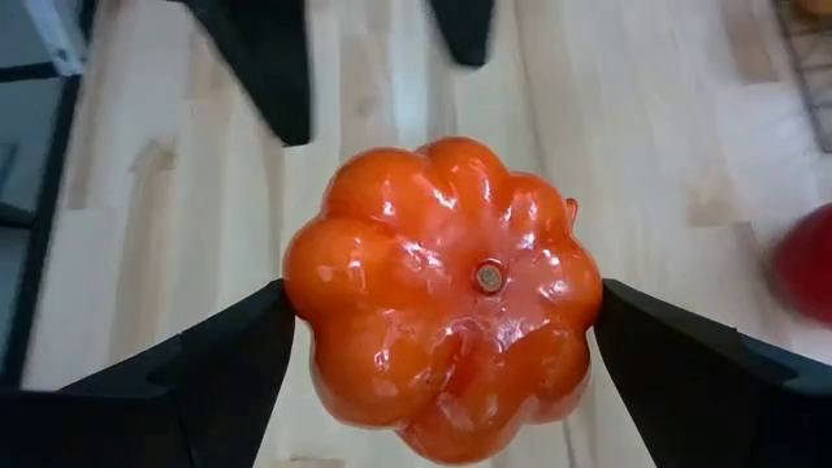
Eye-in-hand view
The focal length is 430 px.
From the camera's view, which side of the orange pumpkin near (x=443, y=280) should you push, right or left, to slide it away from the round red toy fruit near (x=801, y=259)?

Right

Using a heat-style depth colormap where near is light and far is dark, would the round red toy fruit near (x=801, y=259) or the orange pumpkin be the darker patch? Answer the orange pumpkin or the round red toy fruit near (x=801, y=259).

The round red toy fruit

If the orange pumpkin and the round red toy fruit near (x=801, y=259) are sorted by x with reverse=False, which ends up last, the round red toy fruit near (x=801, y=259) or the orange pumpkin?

The round red toy fruit

